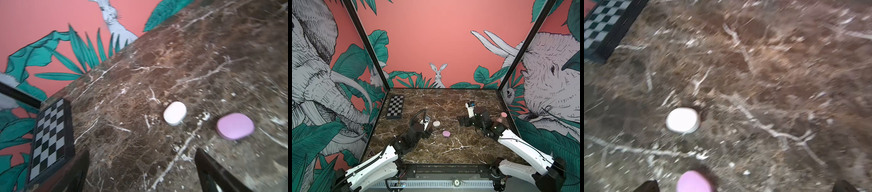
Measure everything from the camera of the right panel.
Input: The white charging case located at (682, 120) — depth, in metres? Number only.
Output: 0.33
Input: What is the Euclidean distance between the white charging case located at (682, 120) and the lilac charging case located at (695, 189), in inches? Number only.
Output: 4
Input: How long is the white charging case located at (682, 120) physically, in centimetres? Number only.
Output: 7
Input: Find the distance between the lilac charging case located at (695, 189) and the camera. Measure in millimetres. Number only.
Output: 275
